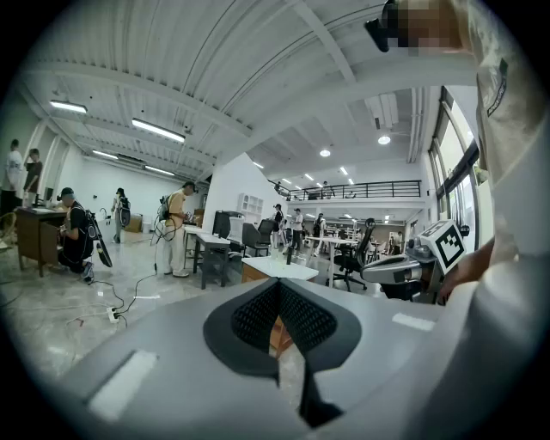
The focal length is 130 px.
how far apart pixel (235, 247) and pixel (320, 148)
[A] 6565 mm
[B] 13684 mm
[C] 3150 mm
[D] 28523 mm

A

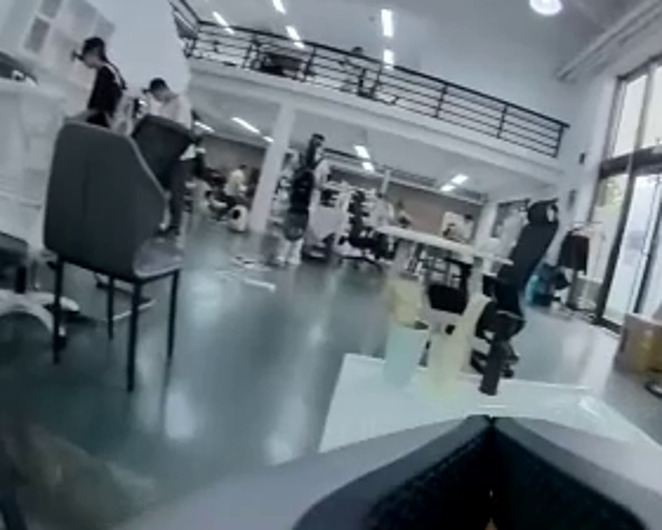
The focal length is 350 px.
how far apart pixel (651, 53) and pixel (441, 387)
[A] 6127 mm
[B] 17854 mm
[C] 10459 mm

A

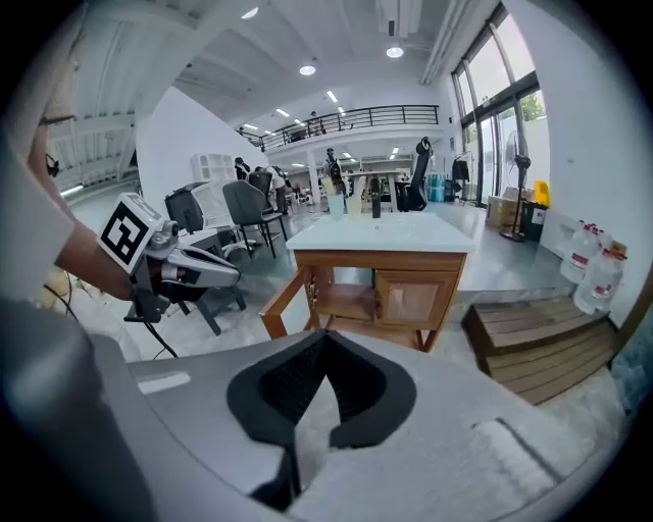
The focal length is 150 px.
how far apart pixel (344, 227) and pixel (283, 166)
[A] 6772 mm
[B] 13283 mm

A

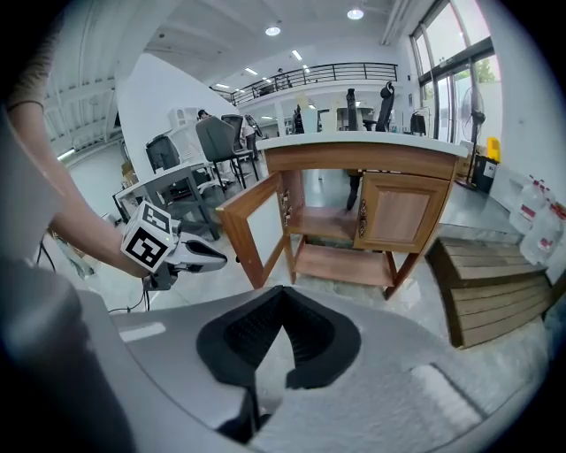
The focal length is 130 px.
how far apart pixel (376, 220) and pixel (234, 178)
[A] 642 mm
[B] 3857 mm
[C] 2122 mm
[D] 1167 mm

C

